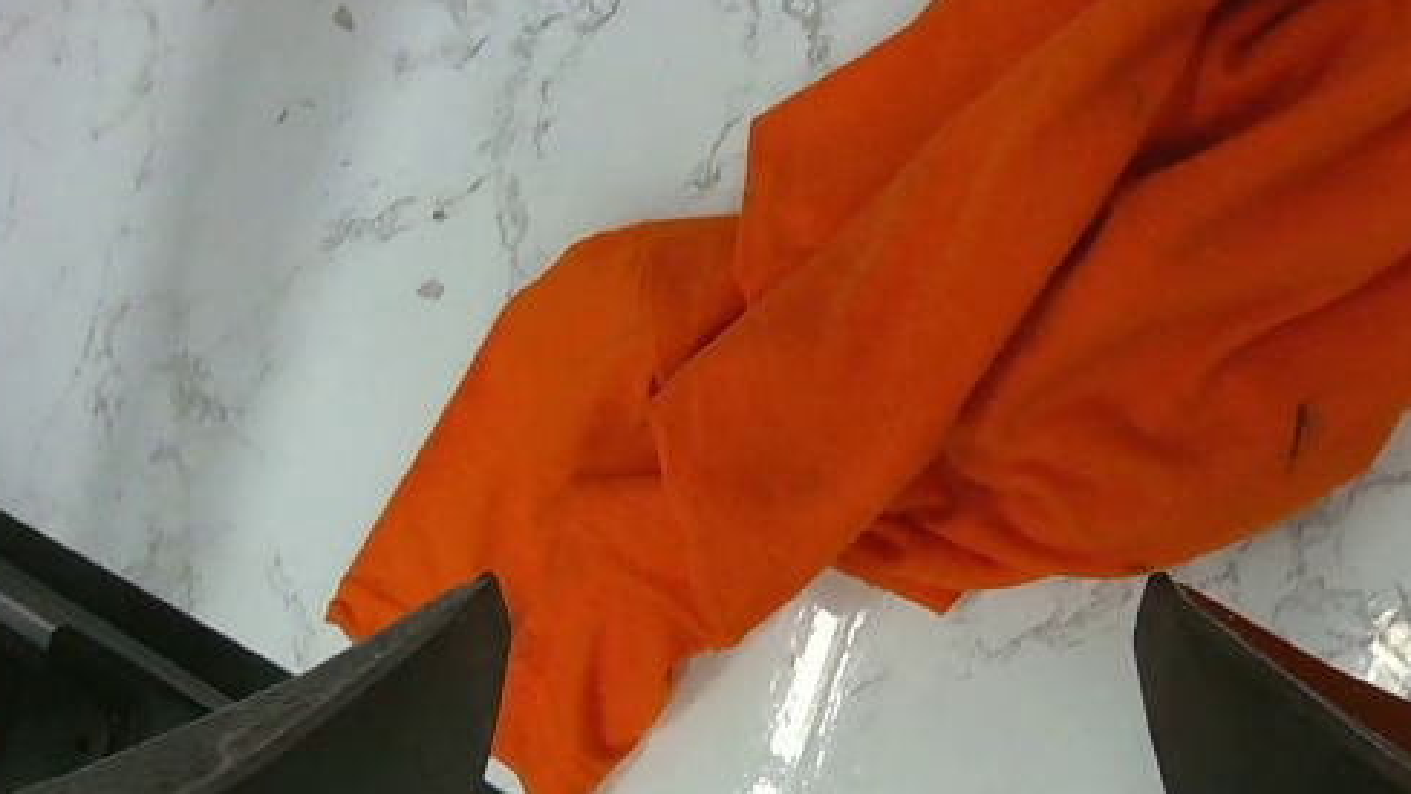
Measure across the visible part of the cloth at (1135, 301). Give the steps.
Actual span ≈ 15.4 cm
Edges: (915, 22), (1298, 507)
Span in pixels = √((1298 - 915)² + (507 - 22)²) = 618 px
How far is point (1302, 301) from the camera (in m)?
0.232
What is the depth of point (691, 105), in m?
0.335
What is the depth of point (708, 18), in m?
0.334
